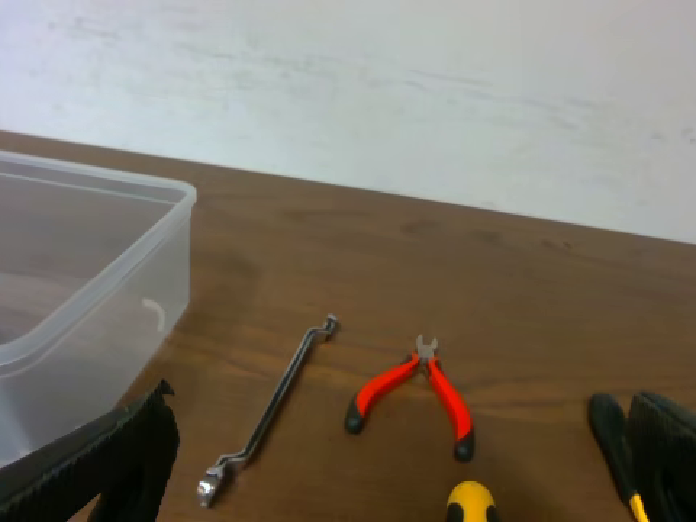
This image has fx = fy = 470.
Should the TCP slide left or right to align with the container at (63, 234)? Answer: left
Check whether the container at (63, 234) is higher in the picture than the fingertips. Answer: yes
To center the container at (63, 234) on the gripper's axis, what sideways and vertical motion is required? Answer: left: 253 millimeters / down: 58 millimeters
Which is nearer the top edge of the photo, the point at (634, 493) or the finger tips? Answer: the finger tips
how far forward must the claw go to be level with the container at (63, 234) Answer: 255 millimeters
